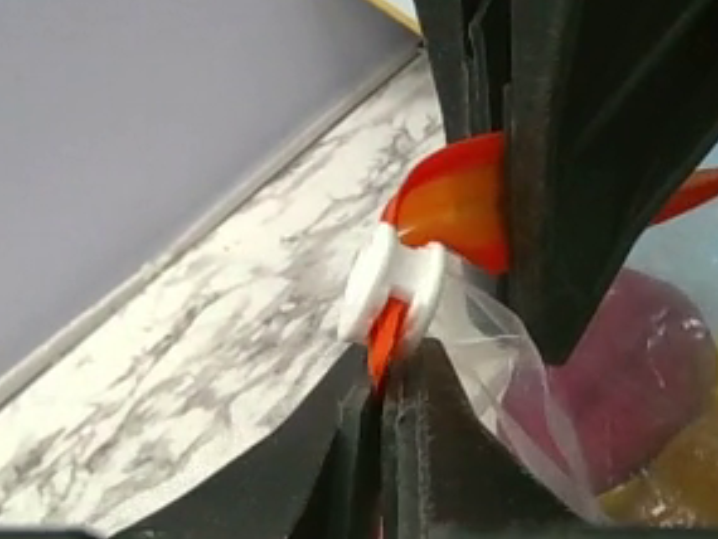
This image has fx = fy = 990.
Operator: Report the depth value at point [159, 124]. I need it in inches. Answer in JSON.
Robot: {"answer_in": 31.6}
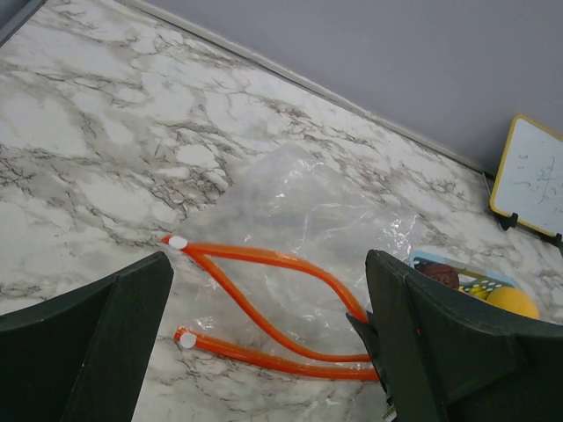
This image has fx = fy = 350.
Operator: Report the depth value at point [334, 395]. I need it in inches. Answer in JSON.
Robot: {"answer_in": 15.6}
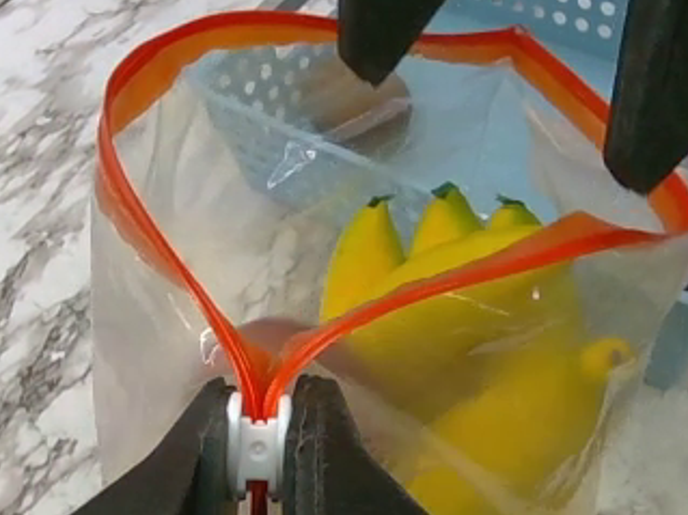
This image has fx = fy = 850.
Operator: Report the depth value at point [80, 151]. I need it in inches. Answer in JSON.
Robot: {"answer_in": 22.0}
